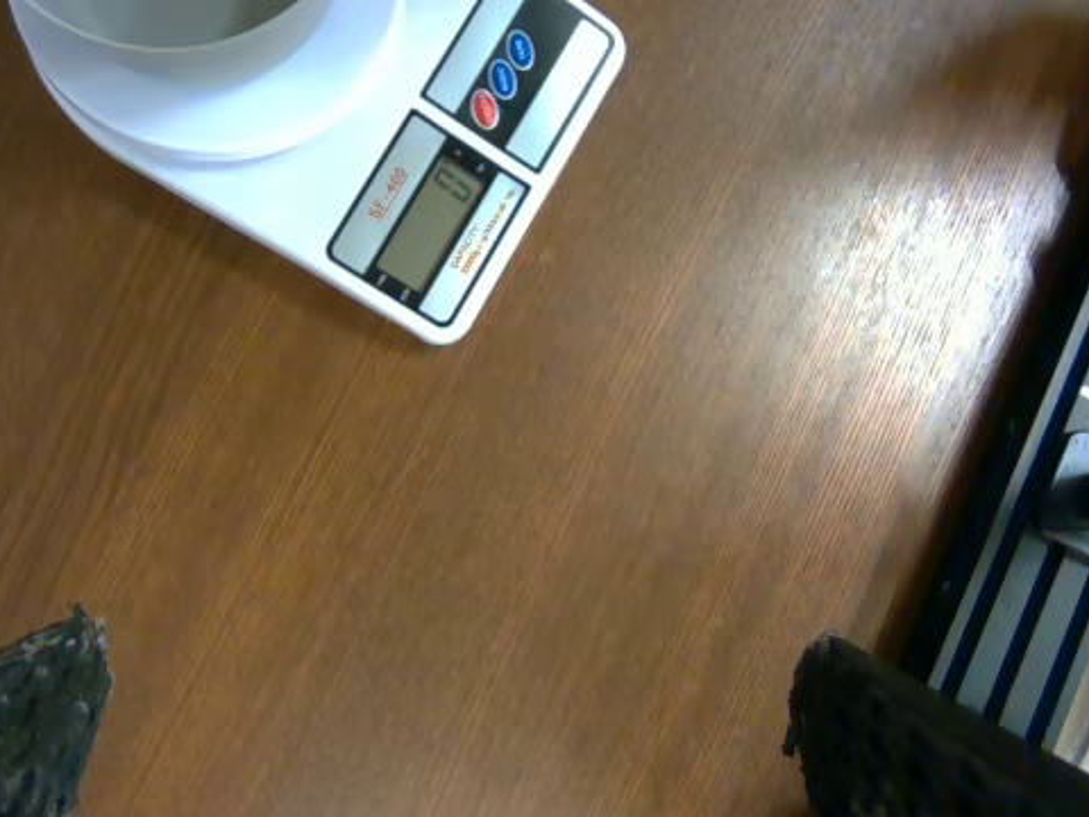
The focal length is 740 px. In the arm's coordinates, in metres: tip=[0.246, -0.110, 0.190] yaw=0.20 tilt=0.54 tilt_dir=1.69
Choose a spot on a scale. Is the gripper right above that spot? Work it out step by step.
Scale: pixel (418, 159)
Going straight down, the gripper lands at: (432, 535)
Offset right in the image ~ -0.008 m
Offset up in the image ~ 0.146 m
Image right, in the arm's axes = (cos(yaw), sin(yaw)) = (cos(0.20), sin(0.20)) = (0.980, 0.199)
Image up, in the arm's axes = (-sin(yaw), cos(yaw)) = (-0.199, 0.980)
Move = offset right * image right + offset up * image up = -0.008 * (0.980, 0.199) + 0.146 * (-0.199, 0.980) = (-0.037, 0.141) m
Target = tip + move = (0.246, -0.110) + (-0.037, 0.141) = (0.209, 0.031) m
Distance to move = sqrt((-0.037)**2 + 0.141**2) = 0.146 m
Lined up (within 0.02 m)? 0.146 >= 0.02, so no
